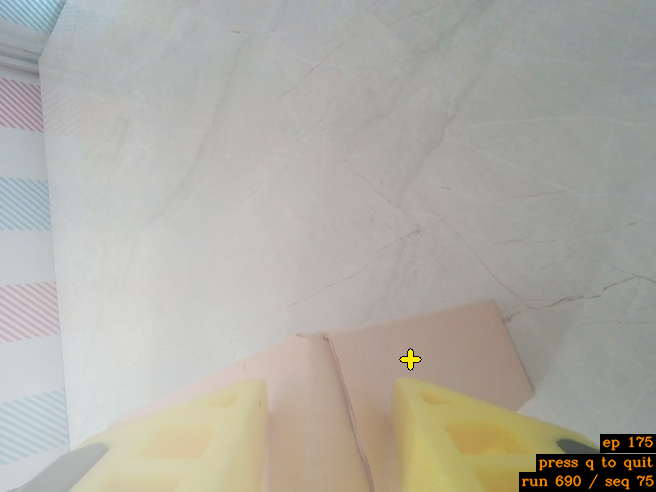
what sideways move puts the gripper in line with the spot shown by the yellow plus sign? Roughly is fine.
Right by 23 mm
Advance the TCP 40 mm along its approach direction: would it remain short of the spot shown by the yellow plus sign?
No
